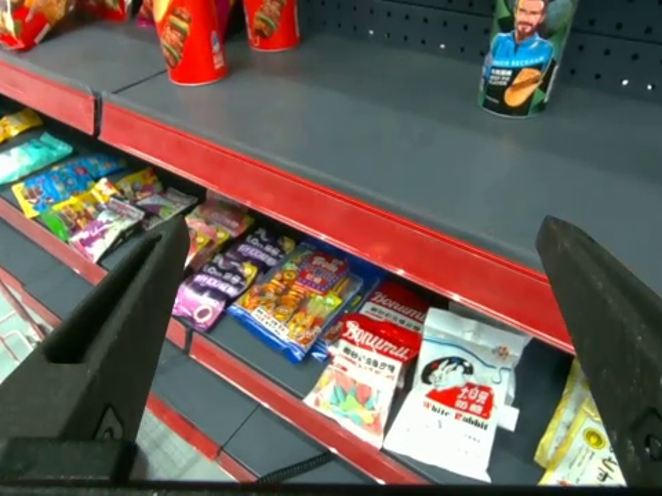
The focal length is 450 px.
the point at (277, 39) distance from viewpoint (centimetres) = 55.4
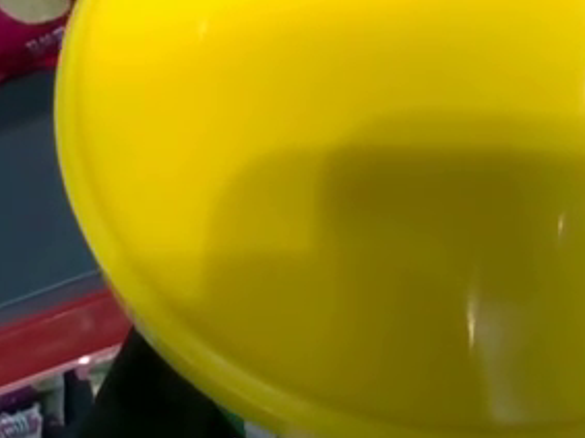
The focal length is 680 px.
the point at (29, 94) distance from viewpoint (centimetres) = 43.7
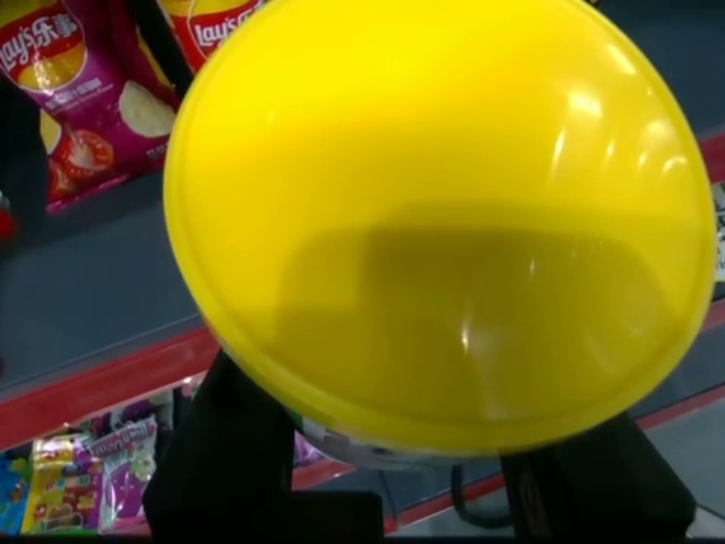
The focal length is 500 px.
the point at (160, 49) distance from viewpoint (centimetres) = 46.0
